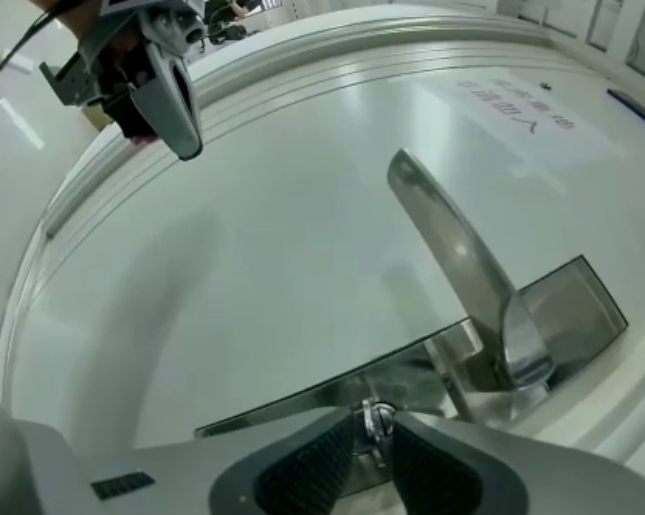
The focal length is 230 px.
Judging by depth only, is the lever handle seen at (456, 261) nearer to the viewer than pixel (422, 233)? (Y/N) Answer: Y
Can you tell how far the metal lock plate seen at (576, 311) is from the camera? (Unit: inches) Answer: 4.0 inches
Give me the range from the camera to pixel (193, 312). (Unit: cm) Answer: 21.2 centimeters
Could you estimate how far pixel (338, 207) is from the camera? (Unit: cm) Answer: 22.3 centimeters
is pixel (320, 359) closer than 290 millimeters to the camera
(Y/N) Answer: Y
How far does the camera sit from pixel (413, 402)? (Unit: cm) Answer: 11.2 centimeters
